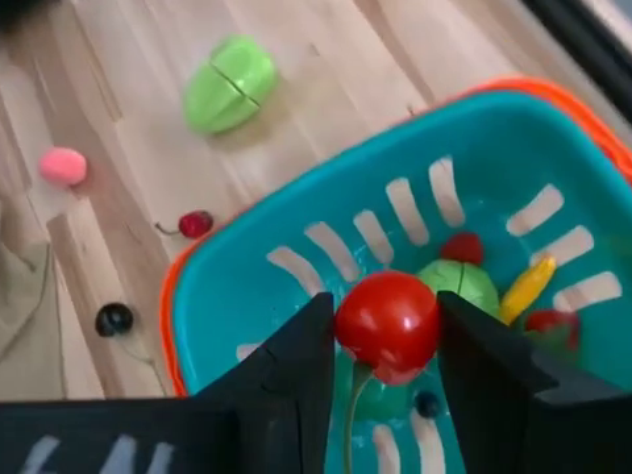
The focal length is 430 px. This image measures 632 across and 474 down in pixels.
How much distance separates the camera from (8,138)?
1.302 feet

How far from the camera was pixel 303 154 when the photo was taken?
31.5 centimetres

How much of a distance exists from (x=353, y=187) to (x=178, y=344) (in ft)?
0.38

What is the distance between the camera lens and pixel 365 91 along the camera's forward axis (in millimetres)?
311

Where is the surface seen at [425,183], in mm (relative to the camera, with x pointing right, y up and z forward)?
(64, 31, 245)

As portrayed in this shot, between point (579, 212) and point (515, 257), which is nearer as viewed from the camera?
point (579, 212)

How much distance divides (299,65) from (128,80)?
15.1 centimetres

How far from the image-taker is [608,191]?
0.587 feet

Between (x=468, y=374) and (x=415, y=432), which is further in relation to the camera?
(x=415, y=432)

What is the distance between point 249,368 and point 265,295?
20.3 centimetres

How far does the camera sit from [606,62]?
25.9 cm

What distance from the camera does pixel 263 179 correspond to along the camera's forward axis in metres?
0.32

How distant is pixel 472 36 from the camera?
0.976 feet

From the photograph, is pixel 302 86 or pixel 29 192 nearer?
pixel 302 86

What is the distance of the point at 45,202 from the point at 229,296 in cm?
23.0

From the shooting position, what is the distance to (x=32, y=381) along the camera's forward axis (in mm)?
337

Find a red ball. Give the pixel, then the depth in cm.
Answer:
[389, 316], 9.3 cm

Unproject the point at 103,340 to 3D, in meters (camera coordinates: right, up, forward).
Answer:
(-0.158, -0.077, 0.331)
